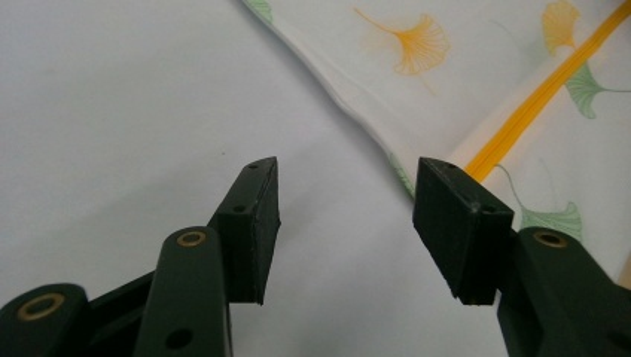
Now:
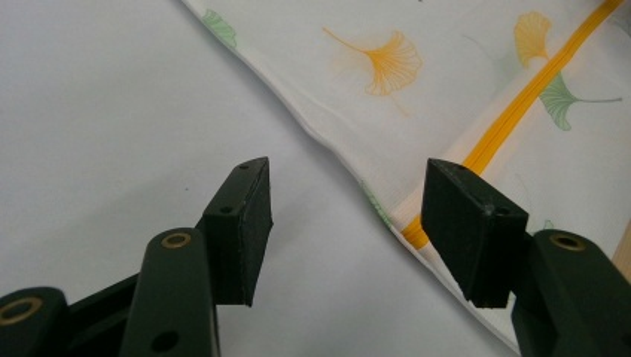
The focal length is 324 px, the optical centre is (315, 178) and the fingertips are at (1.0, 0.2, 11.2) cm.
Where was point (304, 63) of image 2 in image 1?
[336, 40]
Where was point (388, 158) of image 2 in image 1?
[416, 134]
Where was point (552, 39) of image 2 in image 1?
[580, 29]
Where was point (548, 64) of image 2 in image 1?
[575, 53]
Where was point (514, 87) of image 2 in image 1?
[540, 73]
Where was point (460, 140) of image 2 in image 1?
[486, 122]
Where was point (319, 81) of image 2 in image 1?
[350, 57]
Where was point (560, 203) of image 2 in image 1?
[583, 187]
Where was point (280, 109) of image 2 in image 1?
[312, 83]
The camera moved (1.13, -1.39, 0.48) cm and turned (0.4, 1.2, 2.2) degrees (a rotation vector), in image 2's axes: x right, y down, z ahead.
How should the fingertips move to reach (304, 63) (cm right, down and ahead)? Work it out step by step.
Same point in image 1: (336, 40)
Lens distortion: small
With the camera's turn undone = (336, 40) rotated by (-0.4, -1.2, -2.2) degrees = (324, 42)
Disparity in y = 42 - 63 = -21 px
Pixels from centre = 42 - 178 = -136 px
Depth = (focal length · move down - pixels from centre · move ahead) / disparity = (324 · (-1.39) - (-136) · 0.48) / (-21) = (-450.36 - (-65.28)) / (-21) = -385.08 / (-21) = 18.3 cm
Right of the camera = (x - centre x) · depth / focal length = (304 - 315) · 18.3 / 324 = -0.6 cm
Down from the camera = (y - centre y) · depth / focal length = (63 - 178) · 18.3 / 324 = -6.5 cm
From the fingertips = (right, down, depth) - fingertips = (-0.6, -6.5, 18.3) - (1.0, 0.2, 11.2) = (-1.6, -6.7, 7.1) cm
Between the fingers? no
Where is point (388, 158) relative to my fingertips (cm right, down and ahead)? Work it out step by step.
Same point in image 1: (416, 134)
Lens distortion: small
With the camera's turn undone = (416, 134) rotated by (-0.4, -1.2, -2.2) degrees = (407, 133)
Disparity in y = 133 - 158 = -25 px
Pixels from centre = 133 - 178 = -45 px
Depth = (focal length · move down - pixels from centre · move ahead) / disparity = (324 · (-1.39) - (-45) · 0.48) / (-25) = (-450.36 - (-21.6)) / (-25) = -428.76 / (-25) = 17.2 cm
Right of the camera = (x - centre x) · depth / focal length = (388 - 315) · 17.2 / 324 = 3.9 cm
Down from the camera = (y - centre y) · depth / focal length = (158 - 178) · 17.2 / 324 = -1.1 cm
From the fingertips = (right, down, depth) - fingertips = (3.9, -1.1, 17.2) - (1.0, 0.2, 11.2) = (2.9, -1.3, 6.0) cm
Between the fingers? no
